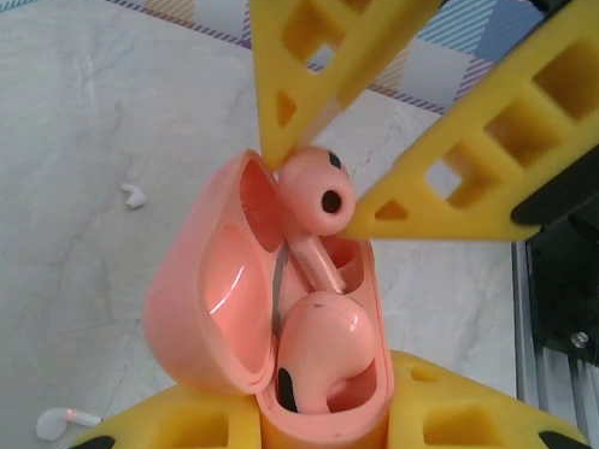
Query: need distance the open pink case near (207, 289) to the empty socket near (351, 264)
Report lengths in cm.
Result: Roughly 4.6 cm.
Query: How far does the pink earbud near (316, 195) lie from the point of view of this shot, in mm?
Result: Roughly 83 mm.
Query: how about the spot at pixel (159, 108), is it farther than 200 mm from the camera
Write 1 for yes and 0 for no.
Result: 1
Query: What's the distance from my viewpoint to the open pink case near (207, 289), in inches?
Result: Roughly 2.5 in.
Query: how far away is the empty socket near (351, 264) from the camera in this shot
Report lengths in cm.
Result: Roughly 10.5 cm.
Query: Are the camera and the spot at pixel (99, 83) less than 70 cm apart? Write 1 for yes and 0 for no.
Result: 1
